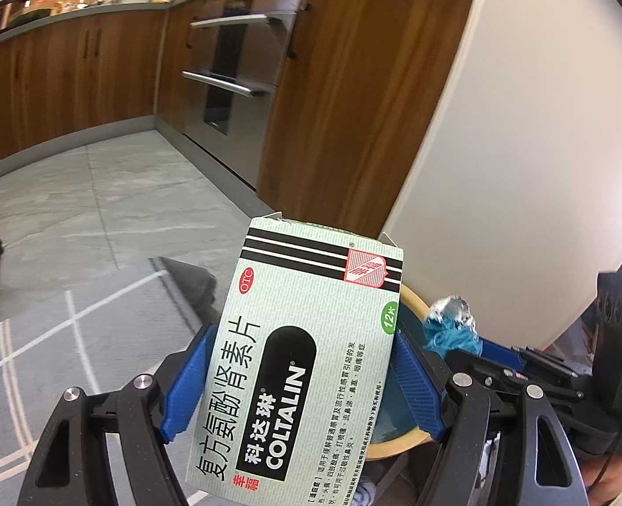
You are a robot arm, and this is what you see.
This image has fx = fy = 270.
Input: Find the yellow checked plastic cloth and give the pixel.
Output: I can't answer that: there isn't a yellow checked plastic cloth in the photo.
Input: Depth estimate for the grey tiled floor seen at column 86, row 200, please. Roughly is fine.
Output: 711 millimetres
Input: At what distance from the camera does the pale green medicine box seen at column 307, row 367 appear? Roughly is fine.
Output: 96 millimetres
